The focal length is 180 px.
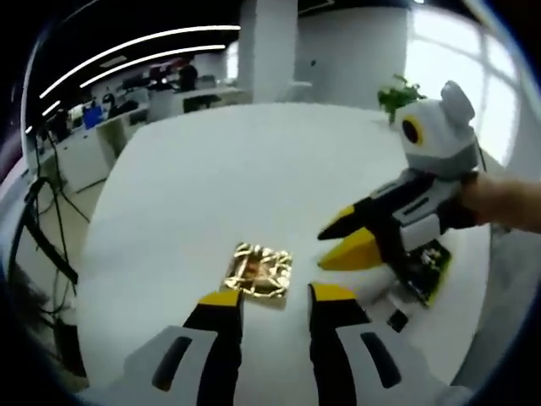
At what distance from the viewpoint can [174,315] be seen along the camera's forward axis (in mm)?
125

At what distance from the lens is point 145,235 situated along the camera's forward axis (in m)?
0.194

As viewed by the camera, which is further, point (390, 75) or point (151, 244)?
point (390, 75)

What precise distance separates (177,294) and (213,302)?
96mm

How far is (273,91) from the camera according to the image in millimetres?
2510

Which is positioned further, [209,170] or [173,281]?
[209,170]

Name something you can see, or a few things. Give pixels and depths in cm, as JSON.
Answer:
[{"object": "shiny gold foil sachet", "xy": [259, 271], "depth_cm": 17.3}, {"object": "small green plant", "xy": [397, 93], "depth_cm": 68.2}, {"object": "white table", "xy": [254, 169], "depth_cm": 32.8}]

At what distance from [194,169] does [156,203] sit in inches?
4.30

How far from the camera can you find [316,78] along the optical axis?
2646 mm

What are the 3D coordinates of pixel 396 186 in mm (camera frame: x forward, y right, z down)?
(154, 125, -16)

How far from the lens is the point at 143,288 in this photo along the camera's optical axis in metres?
0.139

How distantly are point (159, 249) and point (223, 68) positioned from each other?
5.240 meters

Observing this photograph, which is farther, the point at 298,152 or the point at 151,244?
the point at 298,152

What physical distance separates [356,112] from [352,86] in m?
1.835

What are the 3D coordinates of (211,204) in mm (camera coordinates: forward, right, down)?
(249, -91, 3)

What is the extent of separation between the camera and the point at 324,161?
370 millimetres

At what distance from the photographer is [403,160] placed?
1.459ft

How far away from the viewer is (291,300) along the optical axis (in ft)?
0.494
